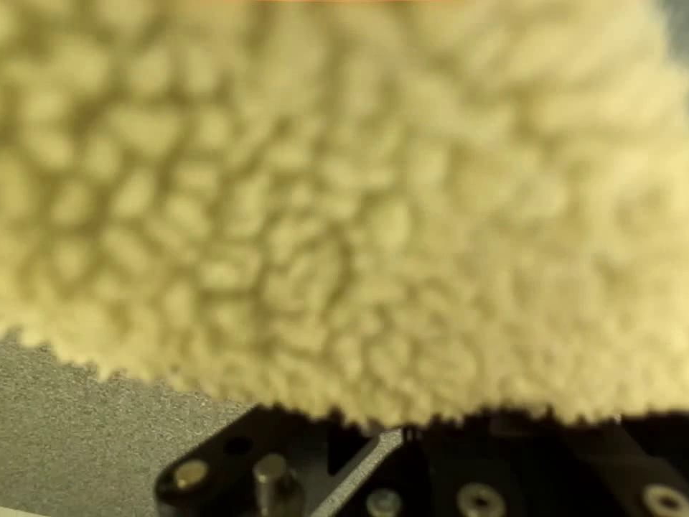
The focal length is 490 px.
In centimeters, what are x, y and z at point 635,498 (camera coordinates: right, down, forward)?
(4.2, 3.4, 7.1)

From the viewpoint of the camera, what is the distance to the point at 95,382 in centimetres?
176.4

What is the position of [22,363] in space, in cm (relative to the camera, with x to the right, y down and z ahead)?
(-112.3, 36.7, 171.1)

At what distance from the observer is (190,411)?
1866mm

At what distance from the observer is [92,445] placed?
2.04 meters

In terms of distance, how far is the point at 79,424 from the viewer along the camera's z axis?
1946 millimetres

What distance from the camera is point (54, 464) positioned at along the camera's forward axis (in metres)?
2.15

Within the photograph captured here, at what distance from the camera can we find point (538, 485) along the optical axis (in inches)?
3.37

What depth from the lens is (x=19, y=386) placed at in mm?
1796

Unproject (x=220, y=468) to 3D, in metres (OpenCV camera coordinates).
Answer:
(-0.021, 0.036, 0.084)

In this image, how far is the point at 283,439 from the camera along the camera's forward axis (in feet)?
0.30

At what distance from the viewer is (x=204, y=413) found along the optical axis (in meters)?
1.87
